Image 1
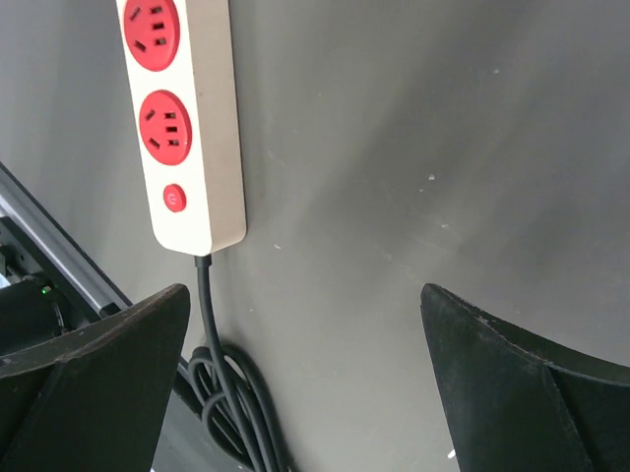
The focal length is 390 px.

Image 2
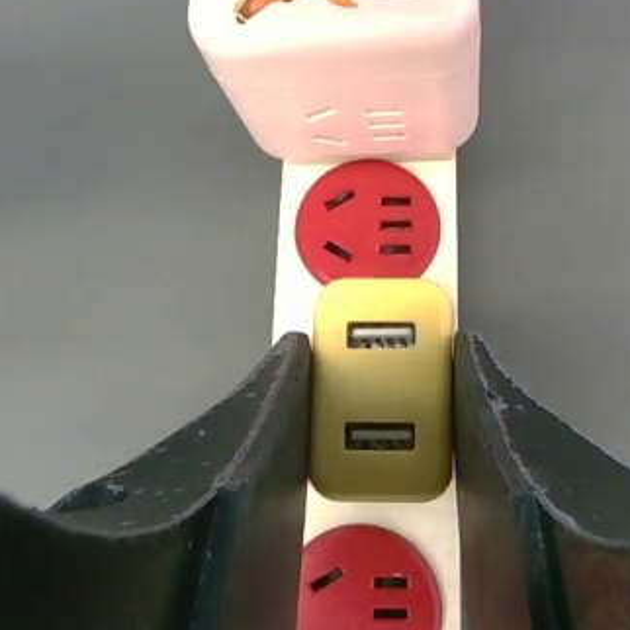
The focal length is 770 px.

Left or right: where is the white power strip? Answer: right
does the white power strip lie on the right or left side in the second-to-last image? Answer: left
